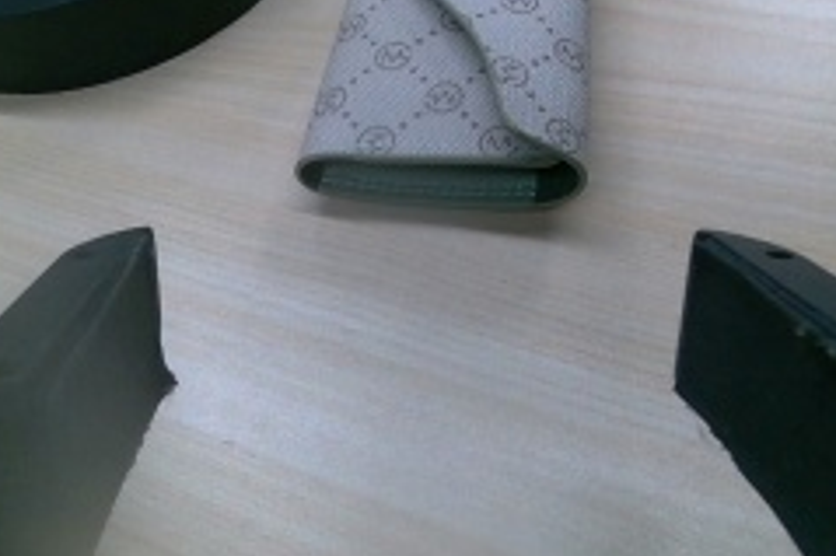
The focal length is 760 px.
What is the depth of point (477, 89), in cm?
16.9
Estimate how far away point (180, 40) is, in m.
0.220
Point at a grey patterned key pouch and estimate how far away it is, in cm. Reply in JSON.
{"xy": [452, 96], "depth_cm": 16.9}
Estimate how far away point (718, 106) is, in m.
0.183
